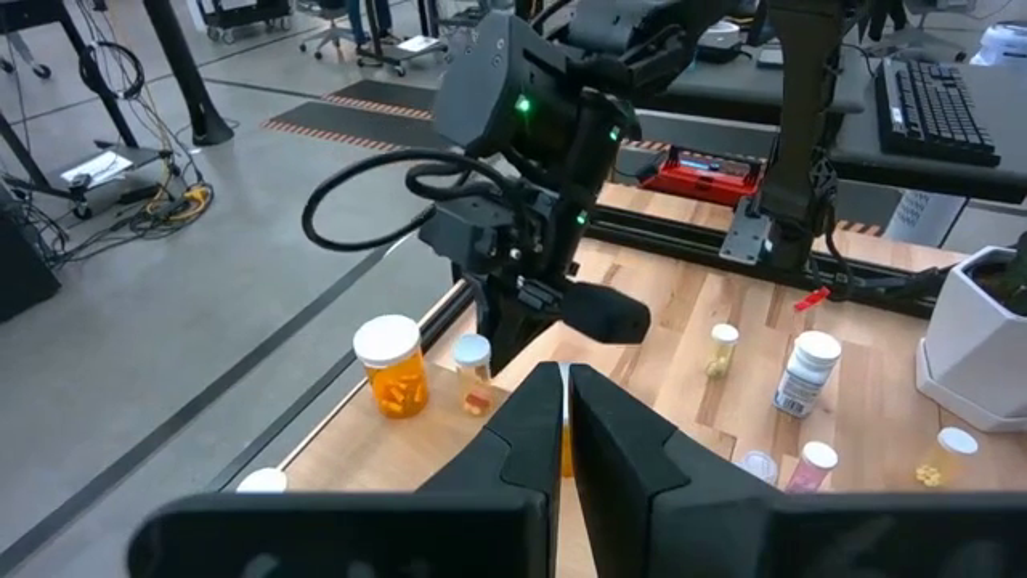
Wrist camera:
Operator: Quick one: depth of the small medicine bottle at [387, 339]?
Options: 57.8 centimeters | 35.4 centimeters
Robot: 35.4 centimeters
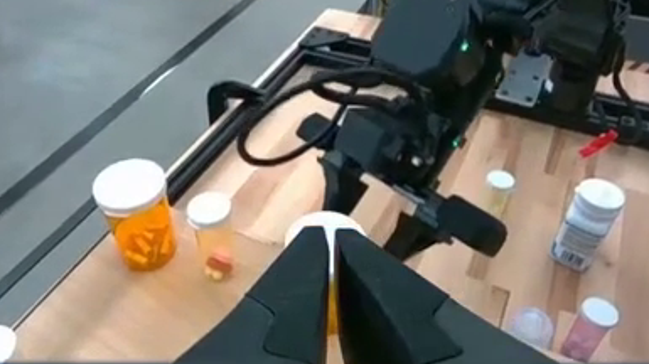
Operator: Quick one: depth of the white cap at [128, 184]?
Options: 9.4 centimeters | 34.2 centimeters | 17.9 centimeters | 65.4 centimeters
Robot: 34.2 centimeters
